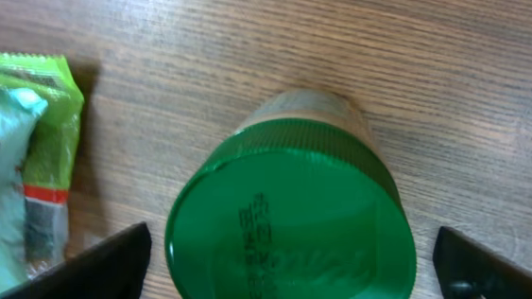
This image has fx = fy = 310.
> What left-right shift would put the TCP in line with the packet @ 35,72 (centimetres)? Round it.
13 cm left
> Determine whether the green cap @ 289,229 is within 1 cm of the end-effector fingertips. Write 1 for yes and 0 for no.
0
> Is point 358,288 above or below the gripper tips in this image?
below
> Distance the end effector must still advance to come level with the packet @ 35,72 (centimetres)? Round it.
8 cm
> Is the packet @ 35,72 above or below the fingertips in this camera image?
above
